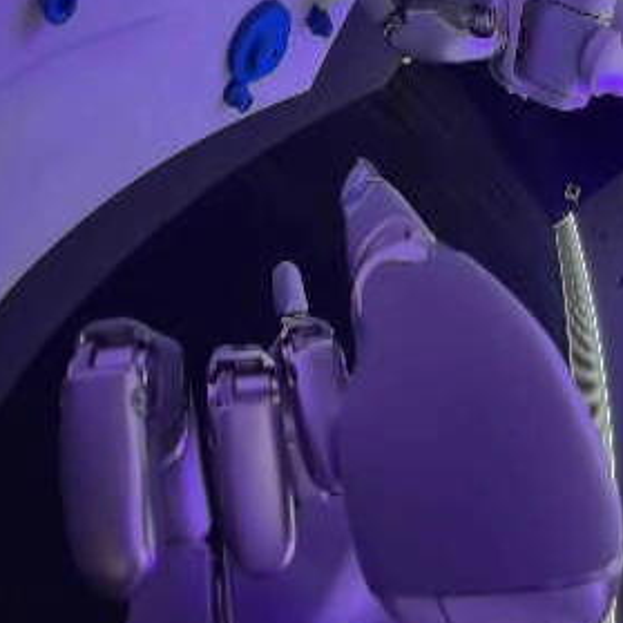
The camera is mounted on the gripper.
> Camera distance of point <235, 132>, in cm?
32.1 centimeters
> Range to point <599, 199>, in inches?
59.2 inches
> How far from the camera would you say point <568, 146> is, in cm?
159.2 centimeters
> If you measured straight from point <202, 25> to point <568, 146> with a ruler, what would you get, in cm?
259.0 centimeters
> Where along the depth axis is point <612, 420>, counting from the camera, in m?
0.872 meters
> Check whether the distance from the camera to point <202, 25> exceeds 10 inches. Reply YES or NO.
NO
